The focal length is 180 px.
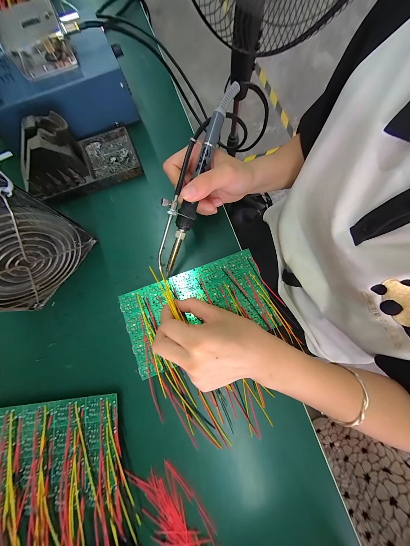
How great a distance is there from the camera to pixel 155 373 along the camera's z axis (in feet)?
0.671

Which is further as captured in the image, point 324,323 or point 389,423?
point 324,323

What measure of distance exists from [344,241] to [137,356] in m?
0.275

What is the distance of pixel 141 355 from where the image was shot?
209 mm

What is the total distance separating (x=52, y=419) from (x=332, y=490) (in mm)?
370

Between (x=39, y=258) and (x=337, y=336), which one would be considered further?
(x=337, y=336)

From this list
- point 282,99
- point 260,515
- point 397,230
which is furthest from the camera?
point 282,99

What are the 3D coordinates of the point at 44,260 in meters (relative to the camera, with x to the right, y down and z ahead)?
(-0.176, -0.014, 0.195)

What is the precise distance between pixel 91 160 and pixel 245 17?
404 mm

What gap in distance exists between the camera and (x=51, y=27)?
19.7 cm

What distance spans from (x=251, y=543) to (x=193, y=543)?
0.067 metres

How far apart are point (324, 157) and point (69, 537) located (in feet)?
1.632

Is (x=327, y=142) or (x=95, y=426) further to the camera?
(x=327, y=142)

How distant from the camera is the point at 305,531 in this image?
0.210 meters

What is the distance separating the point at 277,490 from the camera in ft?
0.799

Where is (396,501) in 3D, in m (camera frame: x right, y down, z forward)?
(0.411, 0.491, 0.383)

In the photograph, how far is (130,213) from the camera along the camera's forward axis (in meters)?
0.260

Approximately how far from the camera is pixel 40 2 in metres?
0.193

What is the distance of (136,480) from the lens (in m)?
0.196

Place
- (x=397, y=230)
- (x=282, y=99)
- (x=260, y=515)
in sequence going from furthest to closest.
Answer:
(x=282, y=99)
(x=260, y=515)
(x=397, y=230)

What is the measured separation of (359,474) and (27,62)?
1.018 metres

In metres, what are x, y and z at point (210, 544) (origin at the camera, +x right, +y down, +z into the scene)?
(0.006, 0.285, 0.187)

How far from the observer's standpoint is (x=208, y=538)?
18.9 cm
